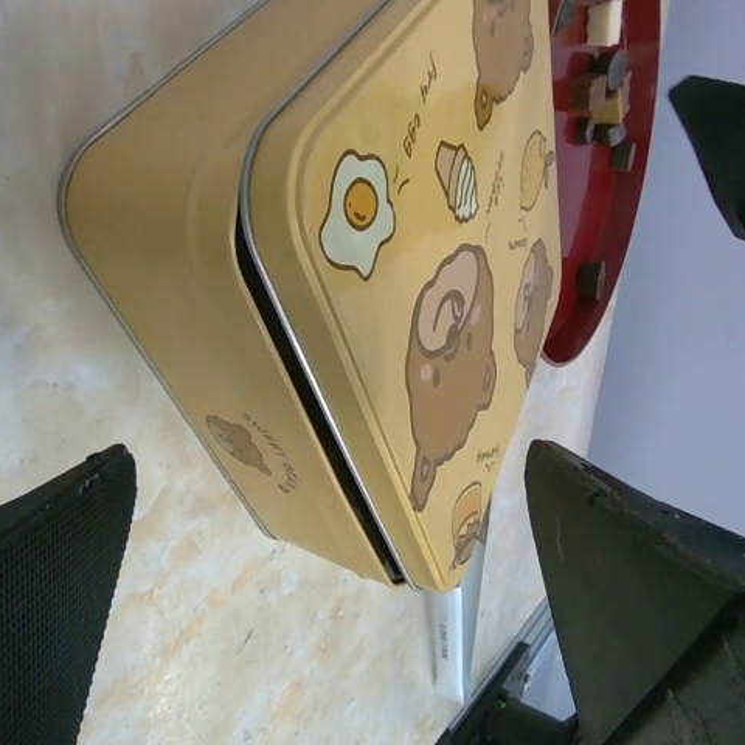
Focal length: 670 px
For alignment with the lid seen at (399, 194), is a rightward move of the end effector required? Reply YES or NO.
YES.
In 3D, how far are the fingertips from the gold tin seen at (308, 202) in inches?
Approximately 2.2 inches.
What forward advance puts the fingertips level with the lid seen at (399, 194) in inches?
Approximately 2.5 inches.
